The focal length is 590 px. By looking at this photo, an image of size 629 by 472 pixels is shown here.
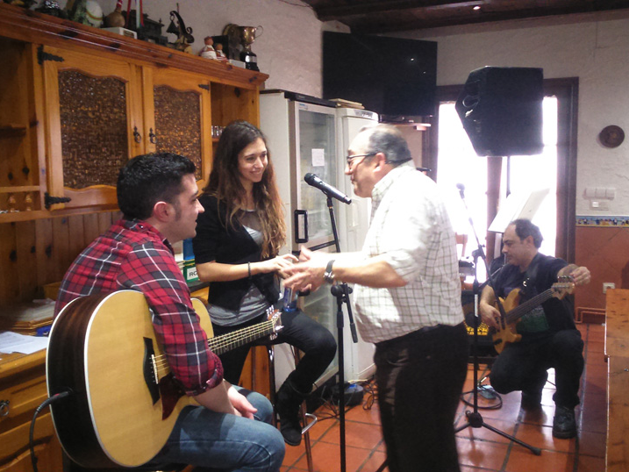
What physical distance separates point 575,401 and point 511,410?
443mm

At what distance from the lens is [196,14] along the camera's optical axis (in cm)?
335

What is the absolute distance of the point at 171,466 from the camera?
1777mm

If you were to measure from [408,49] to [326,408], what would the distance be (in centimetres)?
332

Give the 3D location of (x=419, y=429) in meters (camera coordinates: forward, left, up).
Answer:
(1.89, -0.34, -0.63)

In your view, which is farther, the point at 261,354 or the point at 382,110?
the point at 382,110

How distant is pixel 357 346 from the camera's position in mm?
3917

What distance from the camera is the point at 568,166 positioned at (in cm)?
540

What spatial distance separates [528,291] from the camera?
3398 millimetres

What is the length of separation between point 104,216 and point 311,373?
4.03ft

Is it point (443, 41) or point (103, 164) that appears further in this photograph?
point (443, 41)

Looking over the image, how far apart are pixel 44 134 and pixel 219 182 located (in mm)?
692

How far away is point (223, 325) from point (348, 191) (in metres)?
1.76

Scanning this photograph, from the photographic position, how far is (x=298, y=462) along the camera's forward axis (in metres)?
2.93

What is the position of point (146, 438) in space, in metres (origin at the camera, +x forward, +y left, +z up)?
(1.58, 0.45, -0.54)

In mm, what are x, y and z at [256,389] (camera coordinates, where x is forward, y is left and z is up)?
(3180, 314, -830)

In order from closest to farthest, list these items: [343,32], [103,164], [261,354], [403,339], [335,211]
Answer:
[403,339] < [103,164] < [261,354] < [335,211] < [343,32]

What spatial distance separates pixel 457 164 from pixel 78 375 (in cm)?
492

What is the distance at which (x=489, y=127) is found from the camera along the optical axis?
12.0 ft

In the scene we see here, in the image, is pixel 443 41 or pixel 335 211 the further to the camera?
pixel 443 41

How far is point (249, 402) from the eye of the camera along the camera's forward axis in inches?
82.2

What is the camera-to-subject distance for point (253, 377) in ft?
9.28

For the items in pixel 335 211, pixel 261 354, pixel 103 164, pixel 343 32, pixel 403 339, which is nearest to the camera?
pixel 403 339
